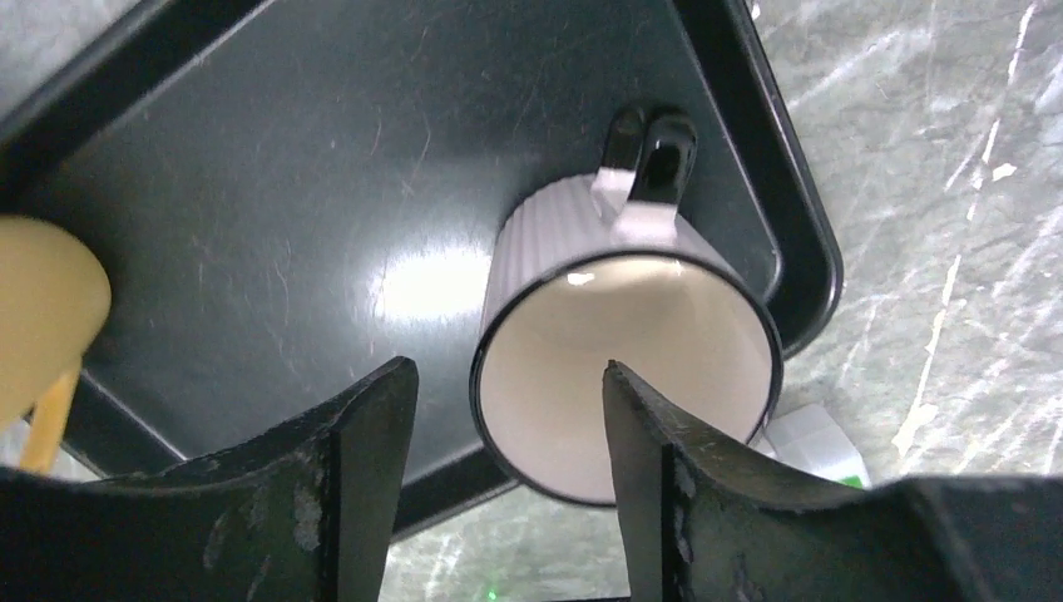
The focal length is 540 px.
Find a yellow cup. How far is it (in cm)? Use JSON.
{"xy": [44, 307], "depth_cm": 20.0}
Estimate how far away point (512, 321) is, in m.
0.146
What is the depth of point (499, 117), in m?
0.211
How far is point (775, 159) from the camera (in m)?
0.202
